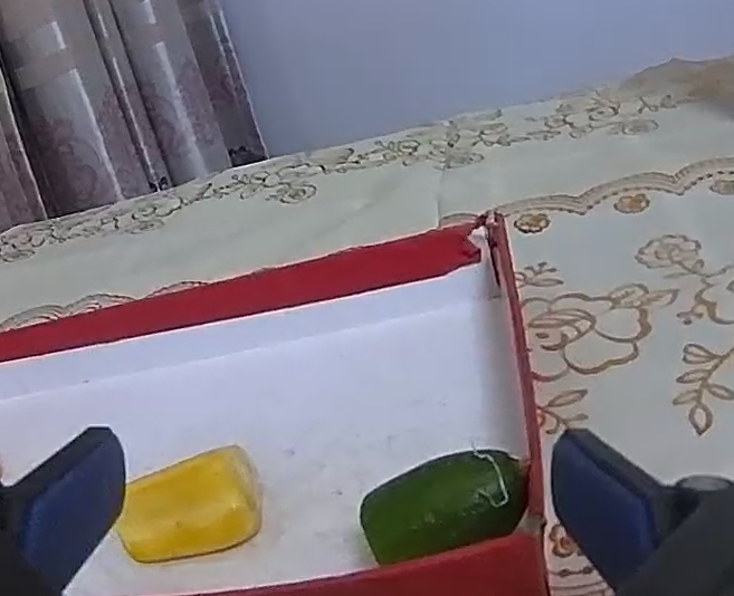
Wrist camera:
<question>Verify: point <254, 431> has smaller depth from the camera than point <667, 86>. True or false?</question>
<answer>true</answer>
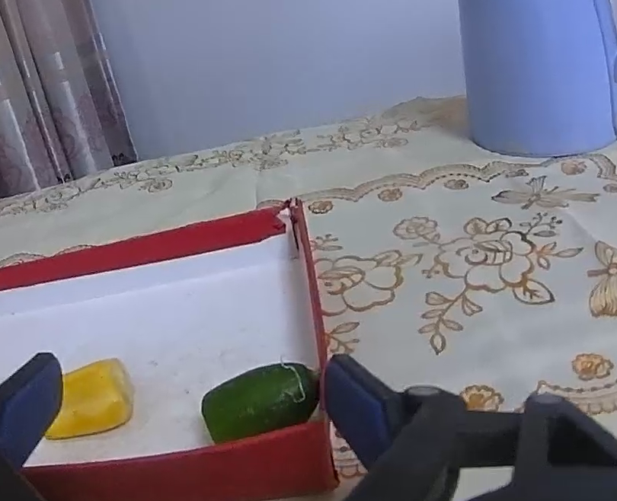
<question>Verify: point <70, 78> has smaller depth from the camera than point <59, 349>. True or false?</question>
<answer>false</answer>
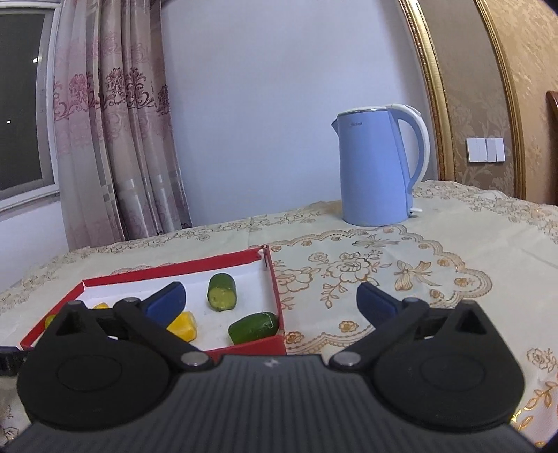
<question>Verify: point <279, 171> has smaller depth from the camera than point <396, 175>. True or false?</question>
<answer>false</answer>
